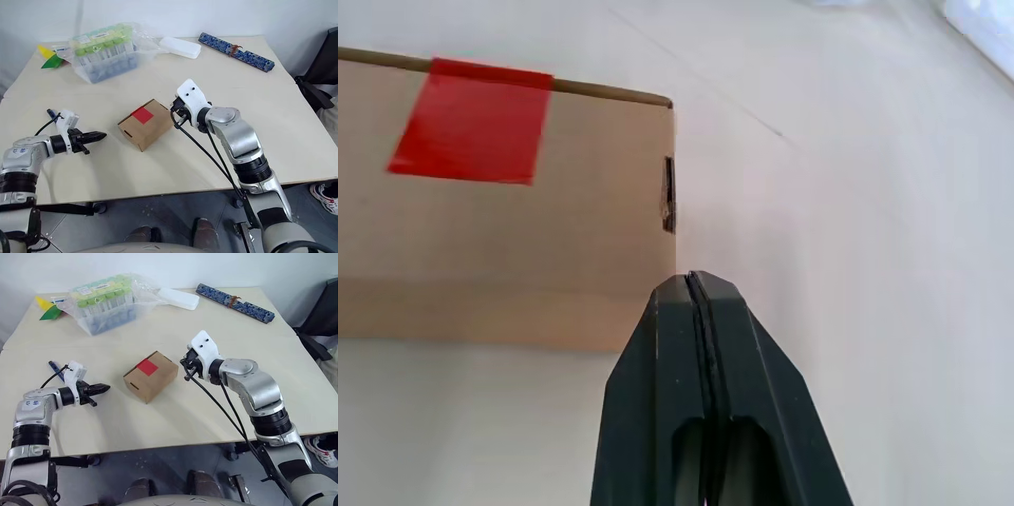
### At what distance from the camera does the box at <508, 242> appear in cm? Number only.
10.5

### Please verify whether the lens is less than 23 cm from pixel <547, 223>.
Yes.

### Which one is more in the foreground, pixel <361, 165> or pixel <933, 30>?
pixel <361, 165>

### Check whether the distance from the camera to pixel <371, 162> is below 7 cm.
No.

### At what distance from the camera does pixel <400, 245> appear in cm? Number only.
10.1

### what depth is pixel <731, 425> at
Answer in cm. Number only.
5.6

